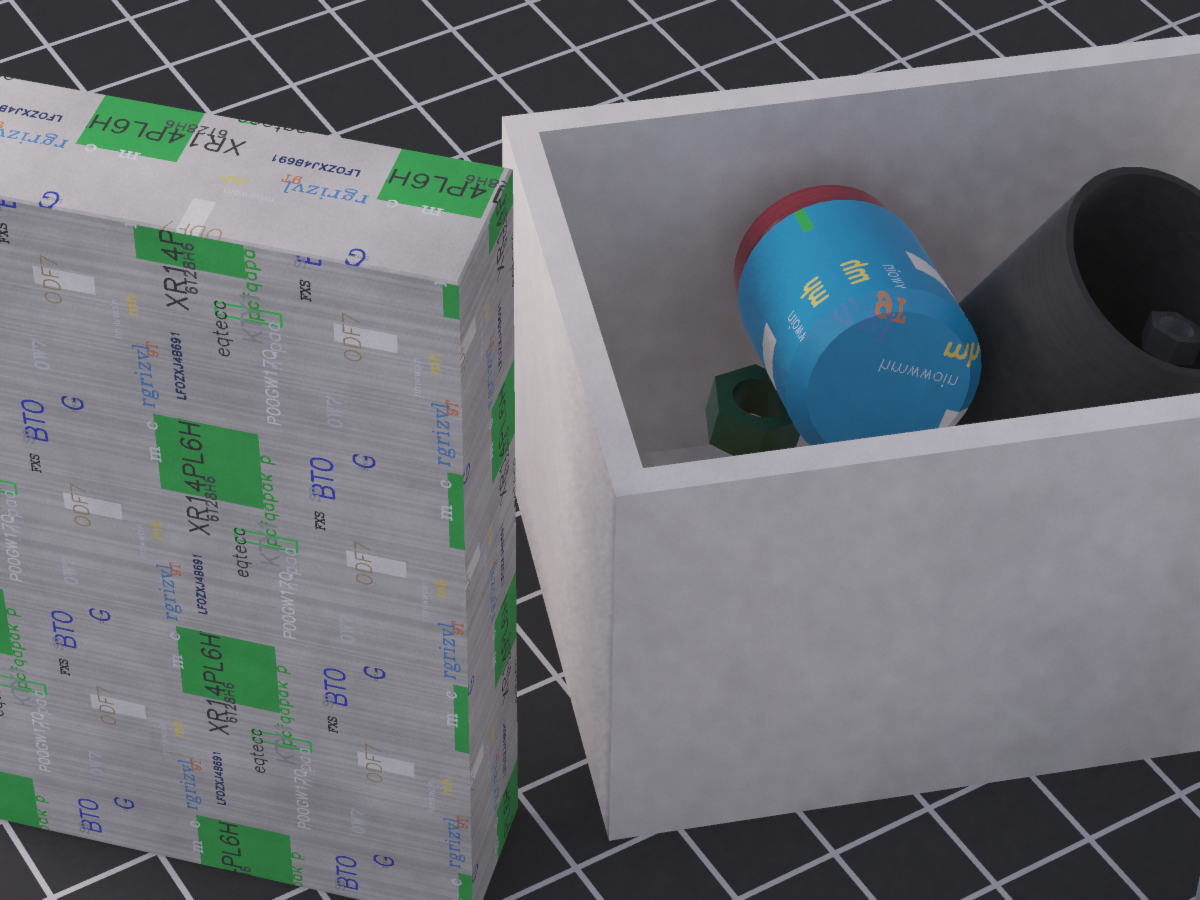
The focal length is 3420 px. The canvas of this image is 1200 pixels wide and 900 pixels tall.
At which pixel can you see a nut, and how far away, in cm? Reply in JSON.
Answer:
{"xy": [1171, 338], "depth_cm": 121.9}

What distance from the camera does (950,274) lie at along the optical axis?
131.7 centimetres

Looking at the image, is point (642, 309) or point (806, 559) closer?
point (806, 559)

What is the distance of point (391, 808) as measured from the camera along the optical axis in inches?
45.23

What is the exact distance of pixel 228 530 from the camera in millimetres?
1077

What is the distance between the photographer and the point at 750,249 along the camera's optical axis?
4.089ft

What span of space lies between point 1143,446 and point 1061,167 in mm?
195

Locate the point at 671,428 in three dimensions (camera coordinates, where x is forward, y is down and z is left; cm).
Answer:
(134.3, -0.8, -2.8)

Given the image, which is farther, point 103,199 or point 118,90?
point 118,90

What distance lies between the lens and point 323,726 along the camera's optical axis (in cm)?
112.9

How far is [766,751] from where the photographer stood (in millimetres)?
1194

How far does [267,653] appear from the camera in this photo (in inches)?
43.78

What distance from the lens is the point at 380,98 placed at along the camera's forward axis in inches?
59.73

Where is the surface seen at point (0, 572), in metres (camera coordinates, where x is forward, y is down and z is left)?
(1.120, 0.040, 0.196)

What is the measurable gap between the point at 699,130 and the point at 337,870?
29.7cm

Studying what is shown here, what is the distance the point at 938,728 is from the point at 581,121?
252 mm

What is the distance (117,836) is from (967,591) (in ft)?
1.016

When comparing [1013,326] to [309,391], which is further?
[1013,326]
